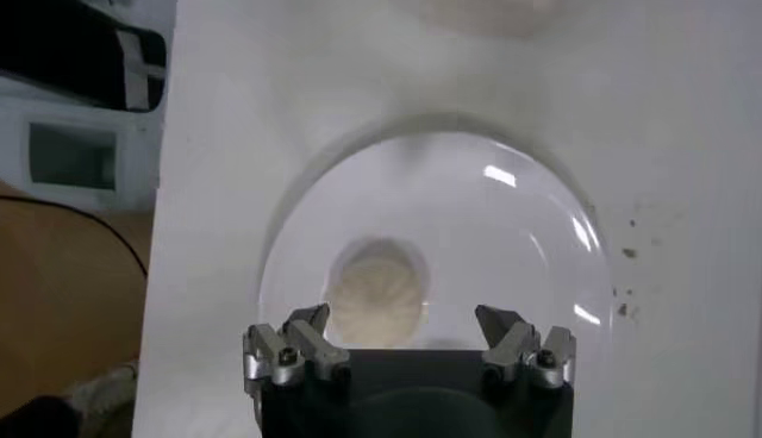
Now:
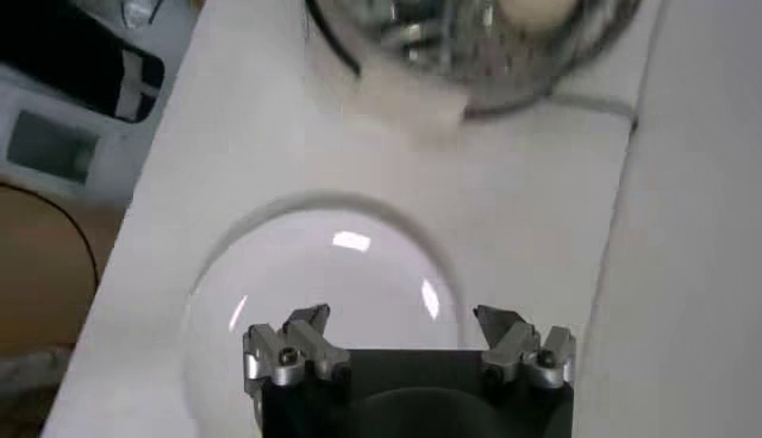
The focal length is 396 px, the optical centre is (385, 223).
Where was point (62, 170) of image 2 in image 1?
[90, 182]
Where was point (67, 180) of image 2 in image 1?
[96, 189]
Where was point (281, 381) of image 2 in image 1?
on the gripper
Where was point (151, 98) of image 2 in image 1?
[160, 79]
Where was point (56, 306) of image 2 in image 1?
[122, 321]
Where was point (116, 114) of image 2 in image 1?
[127, 106]
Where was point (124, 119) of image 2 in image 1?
[138, 110]
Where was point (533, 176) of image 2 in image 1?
[661, 43]
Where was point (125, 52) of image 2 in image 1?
[120, 33]
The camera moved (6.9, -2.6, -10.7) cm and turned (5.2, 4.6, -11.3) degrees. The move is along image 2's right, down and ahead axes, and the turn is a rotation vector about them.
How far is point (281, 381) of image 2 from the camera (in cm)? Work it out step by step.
Match in image 1: it moves with the camera, so can't triangulate
Depth by eye ≈ 14.1 cm
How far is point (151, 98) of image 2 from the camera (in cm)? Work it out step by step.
Match in image 1: (160, 79)
Lens distortion: small
With the camera's turn undone = (160, 79) rotated by (-5.2, -4.6, 11.3) degrees = (155, 68)
Shift in y = 68 - 98 = -30 px
Pixels from centre = 68 - 223 = -155 px
Depth = (focal length · move down - pixels from centre · move ahead) / shift = (396 · (-2.6) - (-155) · (-10.7)) / (-30) = (-1029.6 - 1658.5) / (-30) = -2688.1 / (-30) = 89.6 cm
